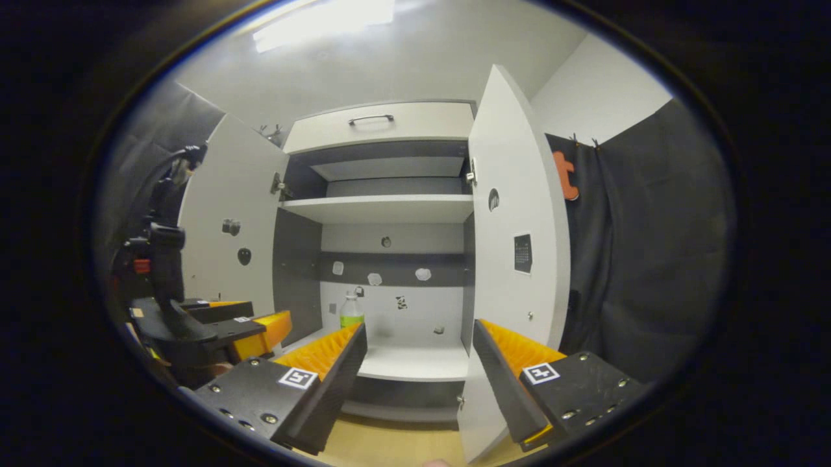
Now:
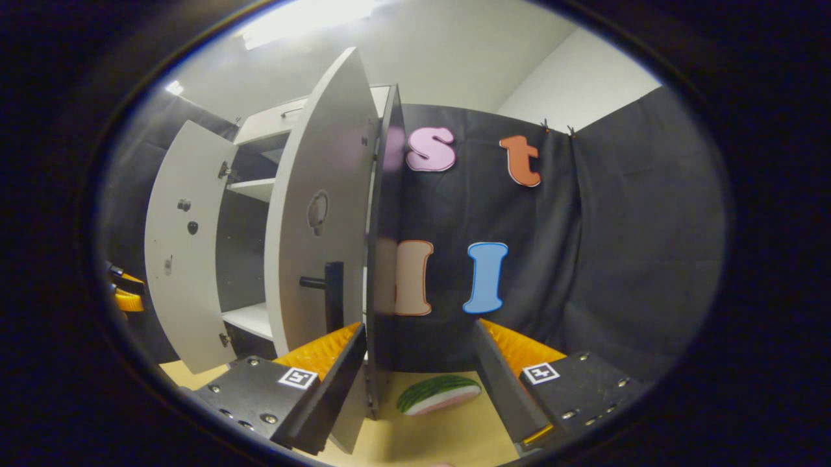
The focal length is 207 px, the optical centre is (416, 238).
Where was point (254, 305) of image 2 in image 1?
[312, 333]
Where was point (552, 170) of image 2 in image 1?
[586, 183]
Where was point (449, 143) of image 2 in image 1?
hidden
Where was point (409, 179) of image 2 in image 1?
hidden
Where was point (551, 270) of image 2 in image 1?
[592, 274]
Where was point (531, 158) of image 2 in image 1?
[569, 173]
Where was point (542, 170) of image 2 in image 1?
[579, 184]
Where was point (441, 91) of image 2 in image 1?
hidden
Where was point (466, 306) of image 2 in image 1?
hidden
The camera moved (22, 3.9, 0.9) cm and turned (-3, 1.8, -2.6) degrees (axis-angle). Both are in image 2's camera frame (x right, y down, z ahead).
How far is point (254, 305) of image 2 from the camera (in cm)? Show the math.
Same point in image 1: (312, 333)
Lens distortion: too large to triangulate
Estimated depth ≈ 57.5 cm
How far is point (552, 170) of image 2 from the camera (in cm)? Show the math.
Same point in image 1: (586, 183)
Lens distortion: too large to triangulate
Estimated depth ≈ 72.9 cm
